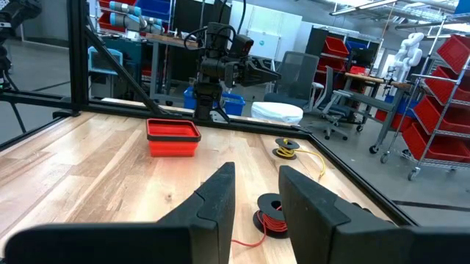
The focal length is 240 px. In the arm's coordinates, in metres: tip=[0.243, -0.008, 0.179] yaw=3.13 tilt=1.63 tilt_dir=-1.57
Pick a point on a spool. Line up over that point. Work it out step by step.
Spool: pixel (269, 199)
Going straight down, the gripper lands: below the picture
Gap right in the picture ≈ 0.067 m
Gap up in the picture ≈ 0.232 m
Picture right, in the arm's axes = (cos(yaw), sin(yaw)) = (cos(3.13), sin(3.13)) = (-1.000, 0.012)
Picture up, in the arm's axes = (-sin(yaw), cos(yaw)) = (-0.012, -1.000)
Move = gap right × picture right + gap up × picture up = 0.067 × (-1.000, 0.012) + 0.232 × (-0.012, -1.000) = (-0.070, -0.231) m
Target = tip + move = (0.243, -0.008) + (-0.070, -0.231) = (0.173, -0.239) m
Distance to move = √((-0.070)² + (-0.231)²) = 0.241 m
Already lined up (within 0.02 m)? 0.241 ≥ 0.02, so no
